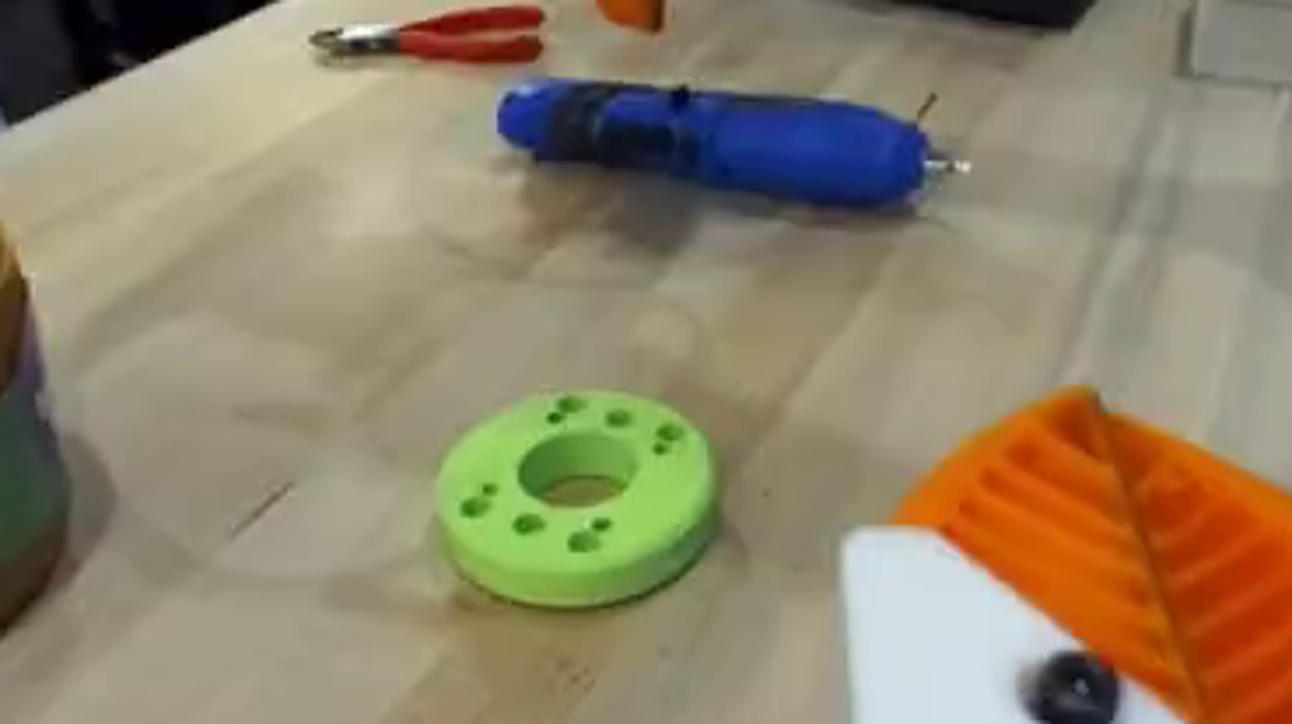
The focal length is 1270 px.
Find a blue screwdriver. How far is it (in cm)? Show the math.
Pixel: (803, 148)
Opposite edges: (498, 111), (964, 170)
Size in the image = √((964 - 498)² + (170 - 111)²) = 470 px
Physical size ≈ 22.7 cm
Depth = focal length × physical size / size in the image = 1270 × 22.7 / 470 = 61.3 cm
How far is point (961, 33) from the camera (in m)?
0.78
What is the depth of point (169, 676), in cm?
36.4
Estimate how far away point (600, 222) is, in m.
0.58
